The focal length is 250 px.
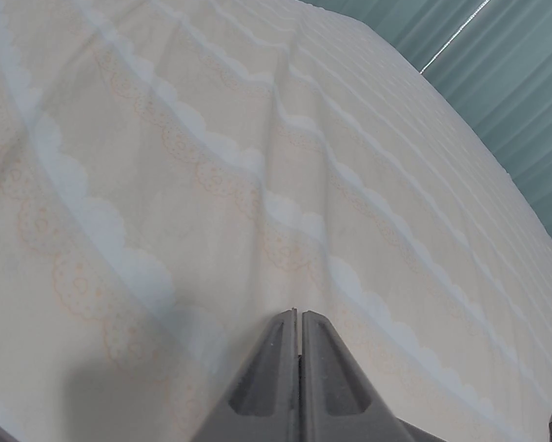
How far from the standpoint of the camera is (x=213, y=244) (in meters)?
0.110

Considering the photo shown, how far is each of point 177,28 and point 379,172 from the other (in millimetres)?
226

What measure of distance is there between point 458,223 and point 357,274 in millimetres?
195

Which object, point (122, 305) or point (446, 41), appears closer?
point (122, 305)

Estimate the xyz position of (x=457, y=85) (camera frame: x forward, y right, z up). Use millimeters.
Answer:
(940, 882, 646)

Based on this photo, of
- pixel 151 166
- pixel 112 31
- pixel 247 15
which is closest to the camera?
pixel 151 166

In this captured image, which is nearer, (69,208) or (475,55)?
(69,208)

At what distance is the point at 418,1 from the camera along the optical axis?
82.7 cm

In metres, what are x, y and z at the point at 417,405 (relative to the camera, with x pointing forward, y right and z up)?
(0.116, 0.077, -0.109)

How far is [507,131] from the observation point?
35.30 inches

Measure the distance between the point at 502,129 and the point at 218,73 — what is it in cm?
141.5

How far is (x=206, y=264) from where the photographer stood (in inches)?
4.11

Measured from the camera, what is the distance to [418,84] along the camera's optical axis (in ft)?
2.032

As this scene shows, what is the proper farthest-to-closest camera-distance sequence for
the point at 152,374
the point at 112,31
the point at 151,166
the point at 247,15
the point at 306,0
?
1. the point at 306,0
2. the point at 247,15
3. the point at 112,31
4. the point at 151,166
5. the point at 152,374

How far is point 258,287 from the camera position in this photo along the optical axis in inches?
4.31

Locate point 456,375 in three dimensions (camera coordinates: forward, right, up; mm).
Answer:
(139, 122, -113)

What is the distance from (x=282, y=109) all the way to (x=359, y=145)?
0.268ft

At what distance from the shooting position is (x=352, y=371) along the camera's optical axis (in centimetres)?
6.5

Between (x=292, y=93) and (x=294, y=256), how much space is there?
150 mm

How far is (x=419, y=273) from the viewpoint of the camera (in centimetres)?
17.0

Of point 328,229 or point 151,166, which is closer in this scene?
point 151,166

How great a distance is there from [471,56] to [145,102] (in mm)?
1401

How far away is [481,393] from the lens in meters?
0.141
